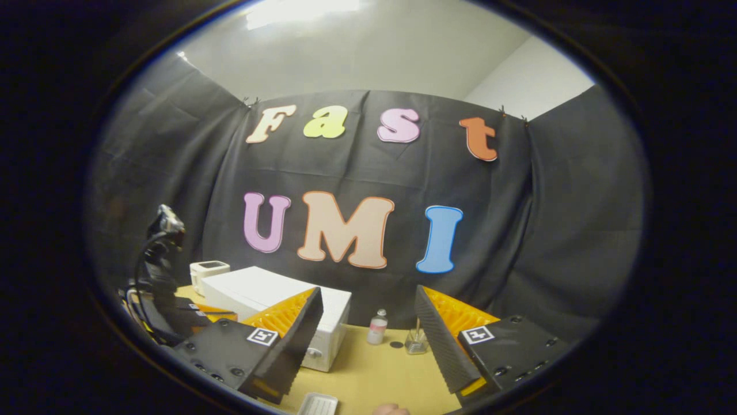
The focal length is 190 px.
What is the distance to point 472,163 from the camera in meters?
0.677

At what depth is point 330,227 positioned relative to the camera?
713 millimetres

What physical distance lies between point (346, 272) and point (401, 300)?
26.5cm

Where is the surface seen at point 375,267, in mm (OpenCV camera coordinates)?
(24, 249, 683)

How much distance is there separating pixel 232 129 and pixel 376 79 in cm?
143.6

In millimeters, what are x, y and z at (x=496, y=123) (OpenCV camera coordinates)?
(647, -512, 663)

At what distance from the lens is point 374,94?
2.566 feet

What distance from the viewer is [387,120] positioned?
2.446ft

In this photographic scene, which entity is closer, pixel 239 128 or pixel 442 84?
pixel 239 128

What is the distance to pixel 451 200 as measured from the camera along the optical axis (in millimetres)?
682

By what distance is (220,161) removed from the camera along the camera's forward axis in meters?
0.772

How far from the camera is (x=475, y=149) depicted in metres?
0.670

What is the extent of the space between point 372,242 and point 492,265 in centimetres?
55.1

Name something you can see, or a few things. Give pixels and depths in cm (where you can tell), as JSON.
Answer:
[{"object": "tray", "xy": [317, 404]}, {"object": "little bottle", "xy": [376, 327], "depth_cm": 52.6}, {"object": "microwave", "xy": [254, 289], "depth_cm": 42.2}, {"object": "stick", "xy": [418, 324]}]

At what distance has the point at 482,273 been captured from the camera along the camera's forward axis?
0.647 metres

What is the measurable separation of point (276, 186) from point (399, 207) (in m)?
0.554

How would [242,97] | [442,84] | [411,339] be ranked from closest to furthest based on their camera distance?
1. [411,339]
2. [242,97]
3. [442,84]

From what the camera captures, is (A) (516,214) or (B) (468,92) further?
(B) (468,92)
